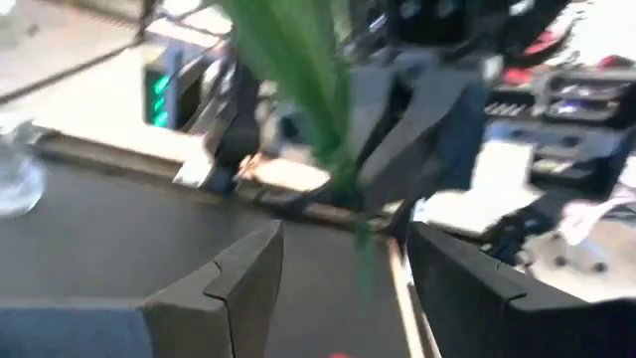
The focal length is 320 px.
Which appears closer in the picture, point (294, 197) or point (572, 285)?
point (294, 197)

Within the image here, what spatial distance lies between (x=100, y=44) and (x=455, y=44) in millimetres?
4008

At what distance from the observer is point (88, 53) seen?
2.940 metres

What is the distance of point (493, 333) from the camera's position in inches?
2.47

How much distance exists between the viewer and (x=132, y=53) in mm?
3250

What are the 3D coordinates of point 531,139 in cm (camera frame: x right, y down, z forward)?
(10.2, -2.0, 15.4)

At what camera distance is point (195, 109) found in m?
2.155

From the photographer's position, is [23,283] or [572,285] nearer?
[23,283]

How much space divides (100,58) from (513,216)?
3.531 m

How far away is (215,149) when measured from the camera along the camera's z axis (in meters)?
0.557

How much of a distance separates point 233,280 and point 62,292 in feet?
1.513

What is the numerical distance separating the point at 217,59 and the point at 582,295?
2.695 metres

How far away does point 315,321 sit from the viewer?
0.459 metres

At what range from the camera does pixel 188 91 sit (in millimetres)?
1809

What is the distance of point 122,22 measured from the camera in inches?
150.89

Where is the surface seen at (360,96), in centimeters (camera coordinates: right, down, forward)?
(2.0, -4.3, 16.2)

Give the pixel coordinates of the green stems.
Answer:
[309, 70]

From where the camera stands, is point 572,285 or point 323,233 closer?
point 323,233
